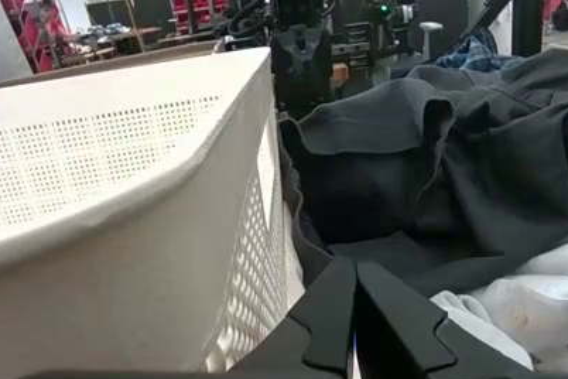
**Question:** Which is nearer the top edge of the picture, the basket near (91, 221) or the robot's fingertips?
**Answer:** the basket near (91, 221)

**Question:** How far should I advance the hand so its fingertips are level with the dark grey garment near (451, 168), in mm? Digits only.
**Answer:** 230

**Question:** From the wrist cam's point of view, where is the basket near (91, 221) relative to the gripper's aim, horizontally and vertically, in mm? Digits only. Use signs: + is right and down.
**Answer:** (-45, -29)

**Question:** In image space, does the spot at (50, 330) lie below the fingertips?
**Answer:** yes

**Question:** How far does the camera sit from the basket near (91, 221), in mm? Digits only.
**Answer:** 70

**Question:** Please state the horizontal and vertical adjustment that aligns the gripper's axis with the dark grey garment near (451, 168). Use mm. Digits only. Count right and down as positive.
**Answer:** (90, 37)

